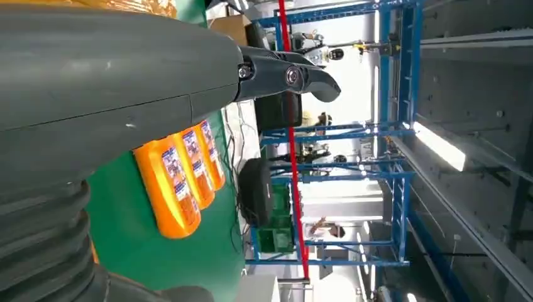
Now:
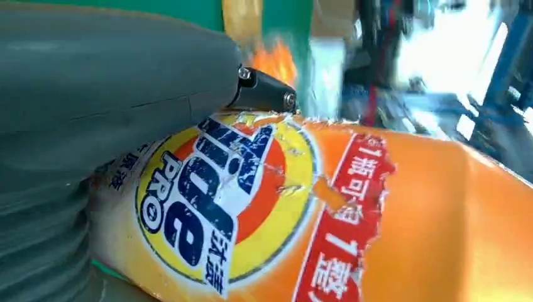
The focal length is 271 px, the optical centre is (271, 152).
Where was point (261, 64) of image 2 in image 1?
hidden
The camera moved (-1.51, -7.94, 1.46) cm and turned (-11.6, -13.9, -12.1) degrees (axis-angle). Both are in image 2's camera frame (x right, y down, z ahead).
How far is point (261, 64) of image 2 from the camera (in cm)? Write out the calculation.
In image 1: hidden, so can't triangulate
Depth by eye: about 54.0 cm
